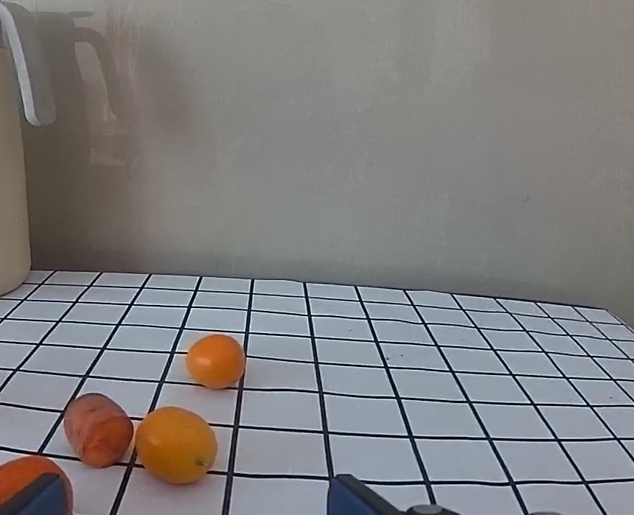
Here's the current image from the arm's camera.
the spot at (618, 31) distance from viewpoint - 49.5 cm
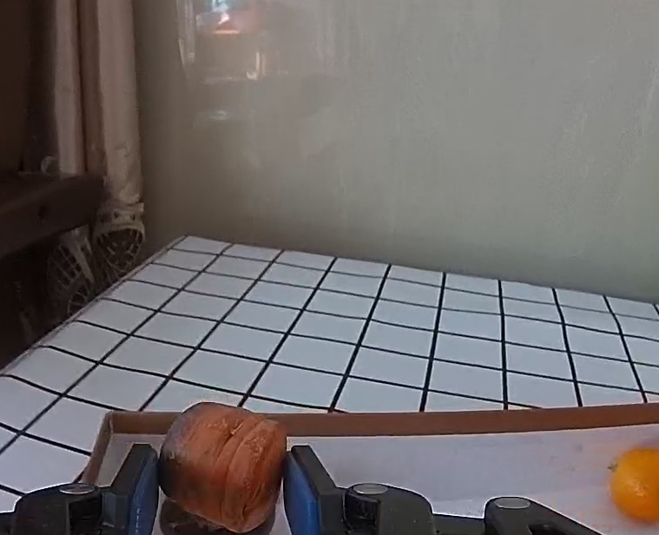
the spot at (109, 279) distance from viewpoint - 60.8 cm
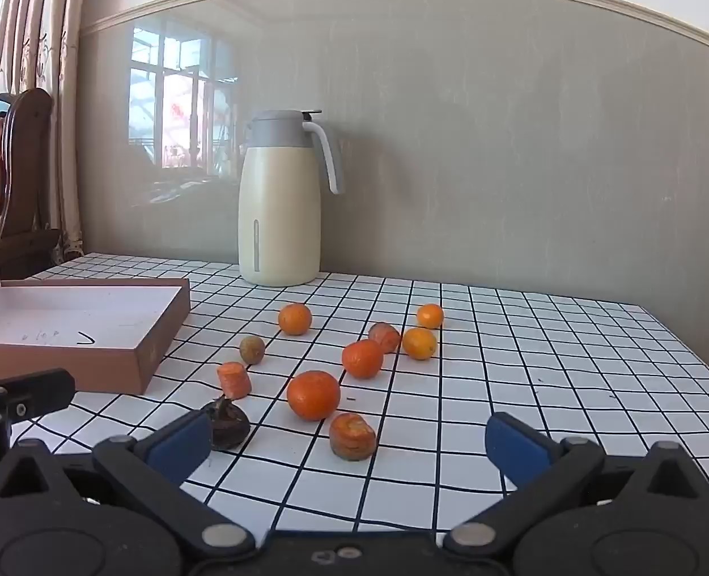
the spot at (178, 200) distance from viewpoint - 79.6 cm
